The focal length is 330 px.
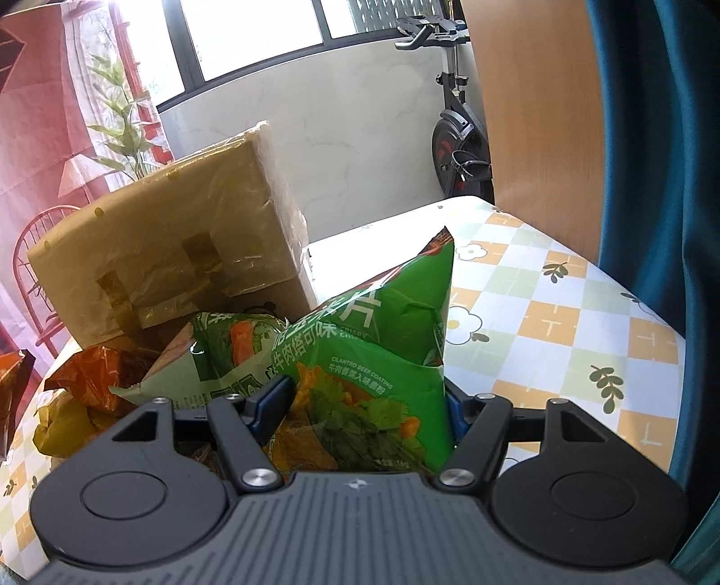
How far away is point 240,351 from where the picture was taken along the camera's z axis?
210mm

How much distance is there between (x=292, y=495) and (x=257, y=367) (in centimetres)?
16.0

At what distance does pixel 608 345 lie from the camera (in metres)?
0.228

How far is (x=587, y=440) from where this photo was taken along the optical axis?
66 mm

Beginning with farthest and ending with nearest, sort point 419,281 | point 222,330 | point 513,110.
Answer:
point 513,110, point 222,330, point 419,281

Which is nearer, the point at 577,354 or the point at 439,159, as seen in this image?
the point at 577,354

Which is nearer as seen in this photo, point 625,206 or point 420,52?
point 625,206

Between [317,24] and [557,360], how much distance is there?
1766 millimetres

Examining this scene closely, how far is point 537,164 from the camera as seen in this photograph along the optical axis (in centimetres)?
40.0

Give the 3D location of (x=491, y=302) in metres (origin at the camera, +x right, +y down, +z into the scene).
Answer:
(0.134, 0.003, 0.320)

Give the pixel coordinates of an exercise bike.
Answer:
[455,149]

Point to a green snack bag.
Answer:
(383, 355)

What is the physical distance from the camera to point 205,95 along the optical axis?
4.178 feet

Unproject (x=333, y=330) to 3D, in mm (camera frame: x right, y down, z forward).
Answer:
(-8, 11, 116)

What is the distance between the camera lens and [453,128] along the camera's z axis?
1.183 m

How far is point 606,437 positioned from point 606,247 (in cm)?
33.4

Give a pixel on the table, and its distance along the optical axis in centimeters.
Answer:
[562, 315], 27.5 centimeters

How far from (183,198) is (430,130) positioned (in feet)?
5.157

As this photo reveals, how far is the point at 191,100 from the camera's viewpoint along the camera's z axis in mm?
1273

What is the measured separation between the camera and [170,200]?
0.756 feet
